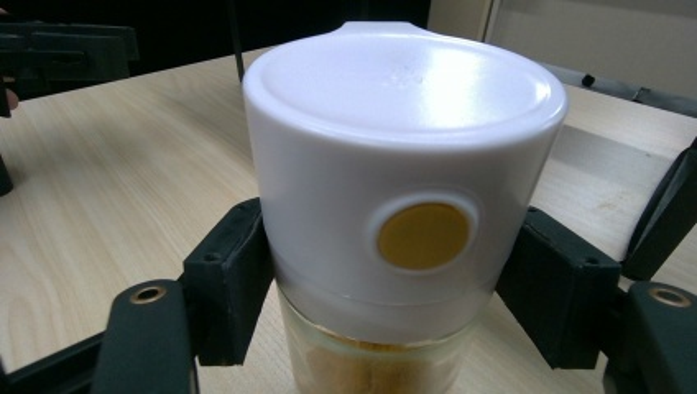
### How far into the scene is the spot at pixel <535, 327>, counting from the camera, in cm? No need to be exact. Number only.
8

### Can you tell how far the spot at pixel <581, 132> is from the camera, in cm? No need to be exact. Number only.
46

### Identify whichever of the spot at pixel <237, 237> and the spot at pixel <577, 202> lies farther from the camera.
spot at pixel <577, 202>

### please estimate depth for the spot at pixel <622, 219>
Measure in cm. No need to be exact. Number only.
32

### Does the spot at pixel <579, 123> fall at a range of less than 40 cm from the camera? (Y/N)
N

